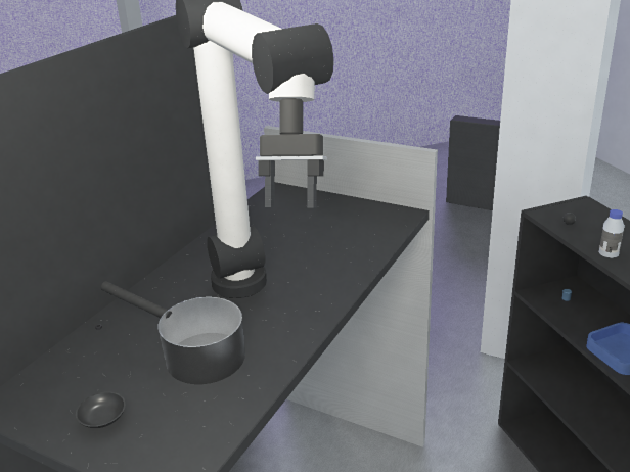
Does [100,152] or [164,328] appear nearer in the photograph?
[164,328]

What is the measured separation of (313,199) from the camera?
3.837ft

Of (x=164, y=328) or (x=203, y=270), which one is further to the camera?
(x=203, y=270)

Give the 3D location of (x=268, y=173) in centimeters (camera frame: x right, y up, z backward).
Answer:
(-8.1, 10.9, -119.1)

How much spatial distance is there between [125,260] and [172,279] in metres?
0.282

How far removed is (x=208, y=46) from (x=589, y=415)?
62.20 inches

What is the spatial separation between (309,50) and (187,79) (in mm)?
961

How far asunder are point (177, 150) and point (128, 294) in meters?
0.694

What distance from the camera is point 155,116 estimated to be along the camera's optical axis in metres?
1.918

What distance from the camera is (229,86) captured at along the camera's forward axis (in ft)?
4.621

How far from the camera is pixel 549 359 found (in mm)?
2345

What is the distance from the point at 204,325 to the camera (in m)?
1.492

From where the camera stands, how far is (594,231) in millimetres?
1951

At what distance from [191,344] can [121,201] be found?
1.883ft

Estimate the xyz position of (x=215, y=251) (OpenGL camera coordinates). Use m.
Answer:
(-0.230, -0.036, -1.582)

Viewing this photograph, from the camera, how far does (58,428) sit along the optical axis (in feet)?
4.173

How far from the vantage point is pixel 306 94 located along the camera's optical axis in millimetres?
1153

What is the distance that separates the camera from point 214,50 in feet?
4.457

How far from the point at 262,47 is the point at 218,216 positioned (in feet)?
1.673

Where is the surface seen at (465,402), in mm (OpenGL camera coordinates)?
(562, -620, -2602)
